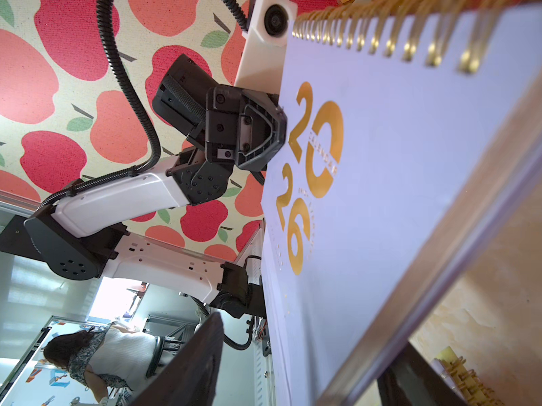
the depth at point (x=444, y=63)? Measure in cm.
approximately 3.7 centimetres
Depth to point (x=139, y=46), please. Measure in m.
approximately 0.539 metres
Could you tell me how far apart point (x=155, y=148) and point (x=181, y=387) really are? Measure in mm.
approximately 262 millimetres
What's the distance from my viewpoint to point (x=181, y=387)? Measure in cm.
approximately 7.4 centimetres
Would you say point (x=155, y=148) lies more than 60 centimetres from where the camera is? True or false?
false
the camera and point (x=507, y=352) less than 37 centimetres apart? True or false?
true
